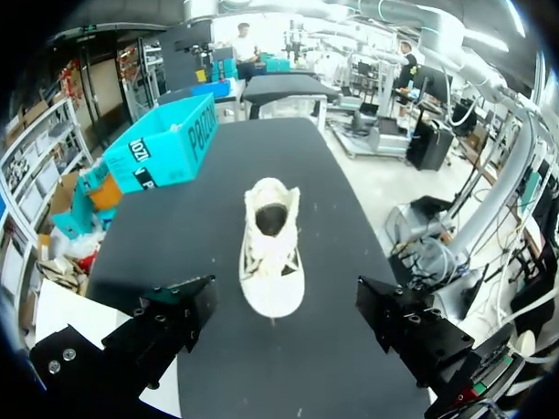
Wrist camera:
What's the range from the camera to the shoe at pixel 270,249?
0.255m
Work out how far the point at 226,340 is from the camera's viewpoint.
0.232m
Tell me how far it is between the shoe at pixel 270,249 and the point at 172,253.
0.220m
Please report the distance between the lens and the point at 331,161.
0.557m
Is the point at 298,235 farther from the camera than the point at 313,85?
No
